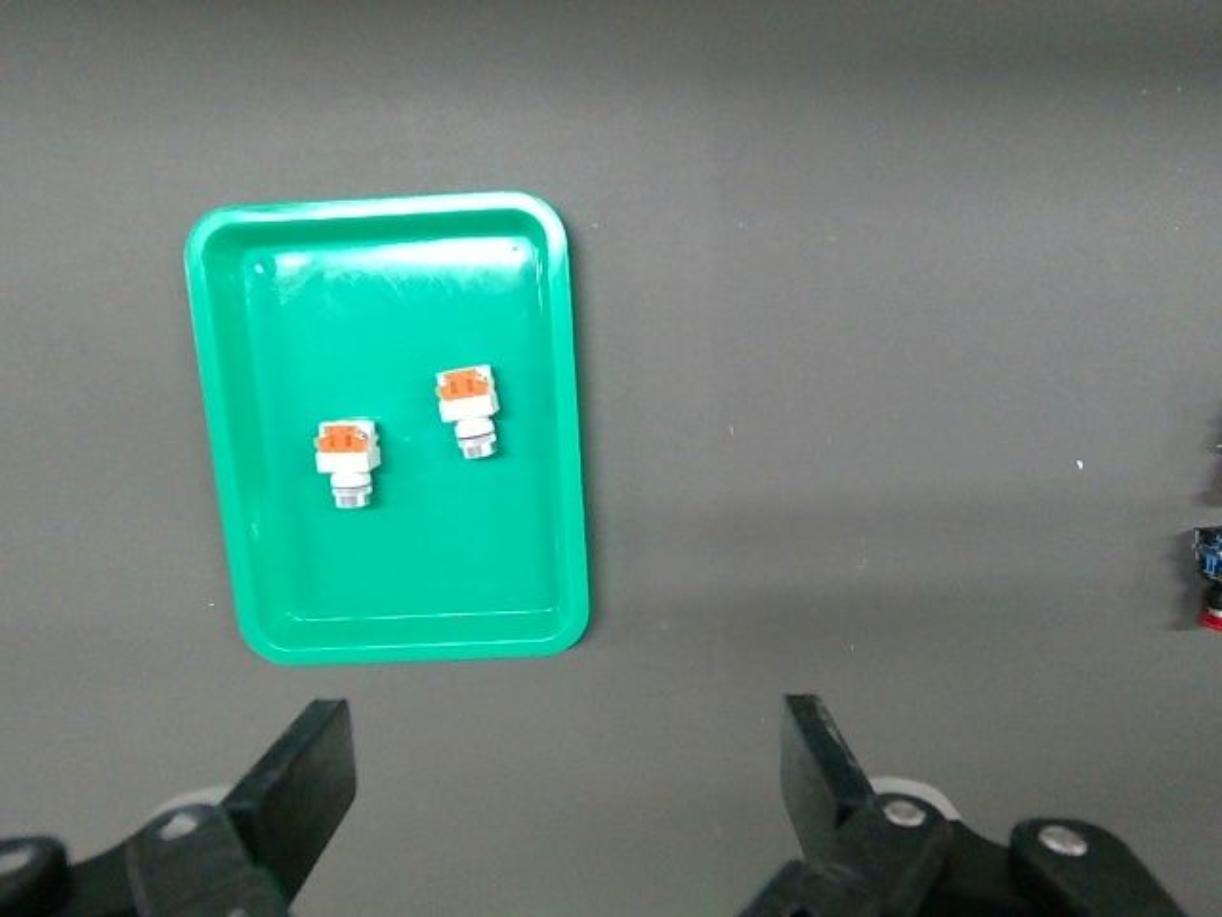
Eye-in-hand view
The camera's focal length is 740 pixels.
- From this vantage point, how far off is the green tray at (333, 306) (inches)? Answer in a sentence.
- The depth is 21.2 in.
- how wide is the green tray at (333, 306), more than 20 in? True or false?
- false
